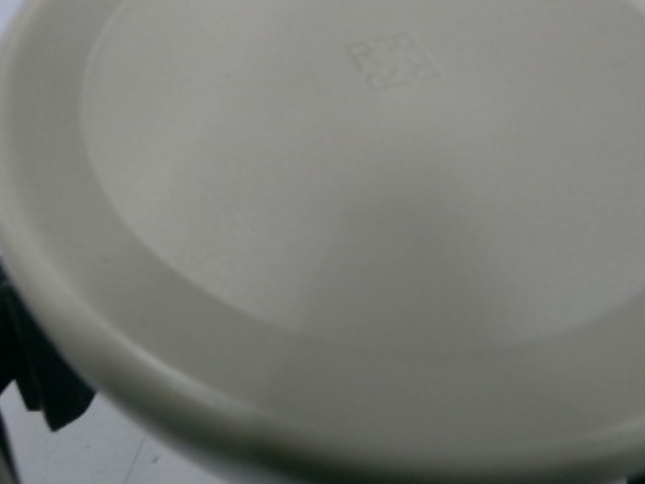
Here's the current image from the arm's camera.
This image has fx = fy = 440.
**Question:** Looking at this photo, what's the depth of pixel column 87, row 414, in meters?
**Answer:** 0.190

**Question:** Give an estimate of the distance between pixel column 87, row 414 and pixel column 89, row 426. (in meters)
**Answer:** 0.005

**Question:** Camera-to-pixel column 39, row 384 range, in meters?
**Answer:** 0.075

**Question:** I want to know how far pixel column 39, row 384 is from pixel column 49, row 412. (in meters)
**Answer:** 0.006

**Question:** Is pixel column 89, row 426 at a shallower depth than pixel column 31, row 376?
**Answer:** Nope.

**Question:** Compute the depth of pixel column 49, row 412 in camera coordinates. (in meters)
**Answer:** 0.077

